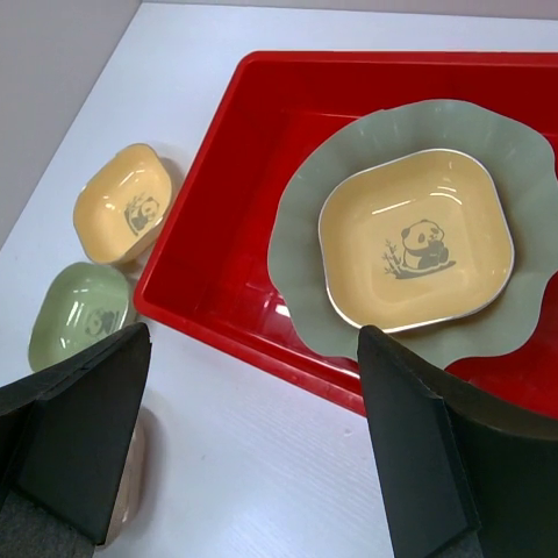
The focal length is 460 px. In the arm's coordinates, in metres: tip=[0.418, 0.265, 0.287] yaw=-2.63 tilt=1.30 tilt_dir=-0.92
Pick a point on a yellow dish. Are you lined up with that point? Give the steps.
Yellow dish: at (417, 250)
Spot straight below the gripper: (411, 413)
Error right in the image ≈ 0.025 m
Error up in the image ≈ 0.122 m
Image right, in the arm's axes = (cos(yaw), sin(yaw)) = (cos(-2.63), sin(-2.63)) = (-0.872, -0.490)
Image up, in the arm's axes = (-sin(yaw), cos(yaw)) = (0.490, -0.872)
Move = error right × image right + error up × image up = 0.025 × (-0.872, -0.490) + 0.122 × (0.490, -0.872) = (0.038, -0.119) m
Goal = tip + move = (0.418, 0.265) + (0.038, -0.119) = (0.456, 0.146) m
Length of the move = √(0.038² + (-0.119)²) = 0.125 m
Lined up (within 0.02 m)? 0.125 ≥ 0.02, so no
